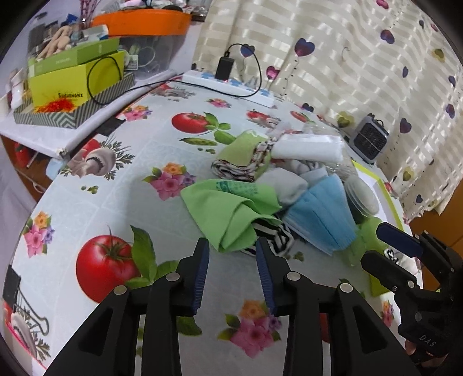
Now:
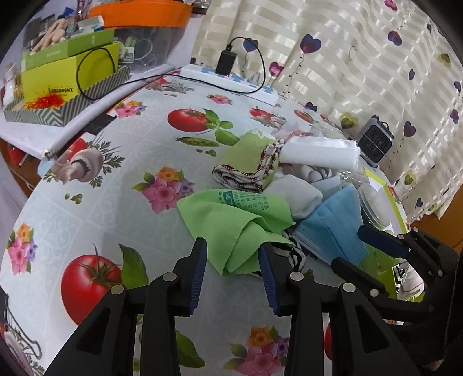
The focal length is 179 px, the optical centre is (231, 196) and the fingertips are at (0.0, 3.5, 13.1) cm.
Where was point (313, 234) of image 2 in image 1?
[301, 219]
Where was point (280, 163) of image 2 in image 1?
[272, 159]
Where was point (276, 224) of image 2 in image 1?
[265, 208]
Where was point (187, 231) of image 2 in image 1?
[189, 215]
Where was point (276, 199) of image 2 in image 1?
[265, 187]
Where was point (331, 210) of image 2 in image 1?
[316, 197]
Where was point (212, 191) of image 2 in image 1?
[210, 181]
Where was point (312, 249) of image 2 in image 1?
[301, 233]
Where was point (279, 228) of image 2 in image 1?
[267, 212]
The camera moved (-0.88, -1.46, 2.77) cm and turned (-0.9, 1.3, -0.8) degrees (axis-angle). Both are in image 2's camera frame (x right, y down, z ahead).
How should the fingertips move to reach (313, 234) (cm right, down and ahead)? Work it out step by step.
Match in image 1: (301, 219)
Lens distortion: too large to triangulate
Estimated depth ≈ 16.0 cm
Right of the camera ≈ 8.1 cm
Down from the camera ≈ 3.8 cm
Offset = (right, down, depth) - fingertips = (8.1, 3.8, 16.0) - (0.0, 3.5, 13.1) = (8.1, 0.3, 2.9) cm
Would closing now pinch that exact spot? no
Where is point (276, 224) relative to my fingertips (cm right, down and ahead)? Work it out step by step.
Match in image 1: (265, 208)
Lens distortion: too large to triangulate
Estimated depth ≈ 14.4 cm
Right of the camera ≈ 3.8 cm
Down from the camera ≈ 2.4 cm
Offset = (right, down, depth) - fingertips = (3.8, 2.4, 14.4) - (0.0, 3.5, 13.1) = (3.8, -1.1, 1.3) cm
Would closing now pinch that exact spot? no
